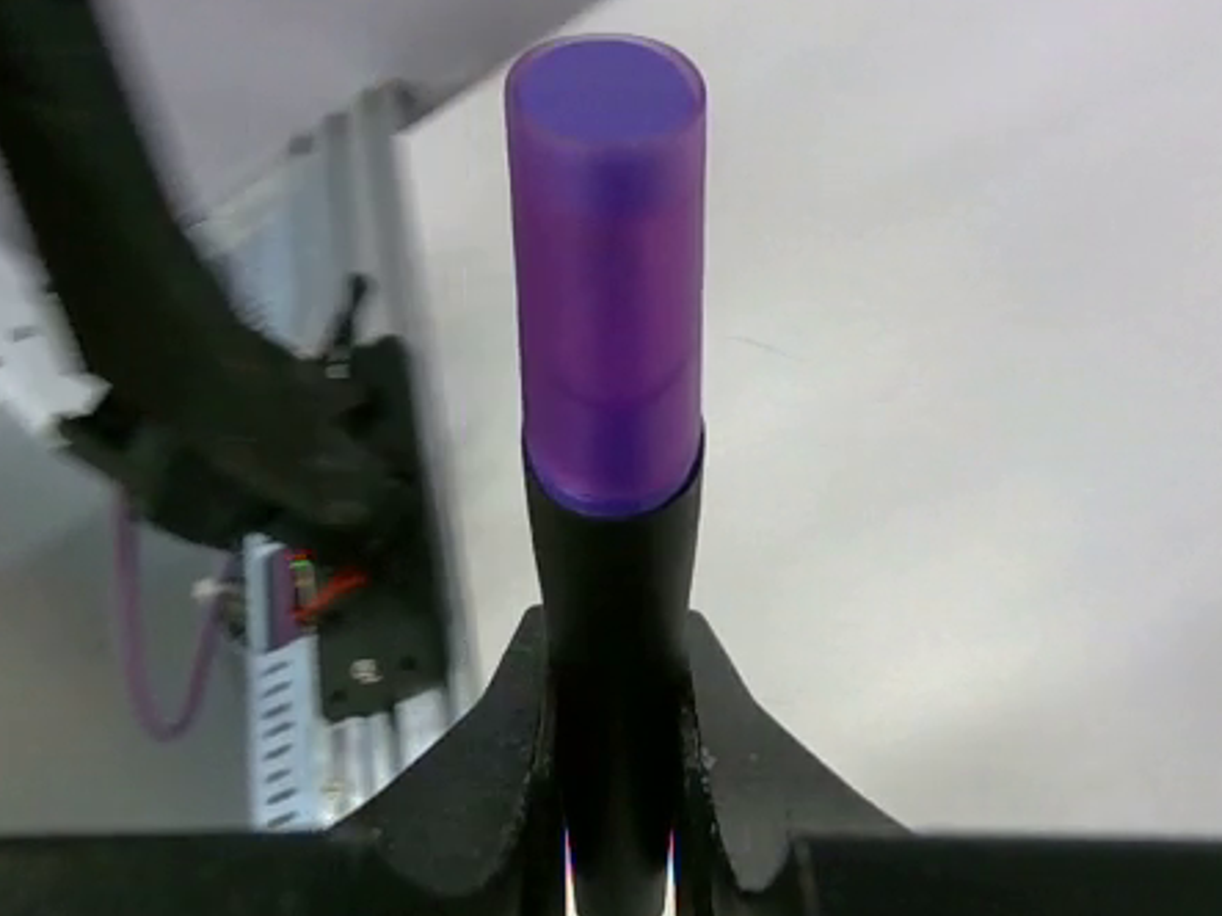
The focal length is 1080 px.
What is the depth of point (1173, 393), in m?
0.369
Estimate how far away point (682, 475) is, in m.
0.097
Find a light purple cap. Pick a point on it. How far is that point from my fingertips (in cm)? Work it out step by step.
Where the fingertips would meet: at (623, 642), depth ≈ 14.9 cm
Light purple cap: at (602, 108), depth ≈ 7.6 cm
Ahead = object depth − fingertip depth = 7.6 − 14.9 = -7.3 cm
Right of the fingertips ≈ -0.1 cm
Down from the fingertips ≈ -4.8 cm
Straight-line distance = √(ahead² + right² + down²) = √((-7.3)² + (-0.1)² + (-4.8)²) = 8.7 cm
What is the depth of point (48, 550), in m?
0.667
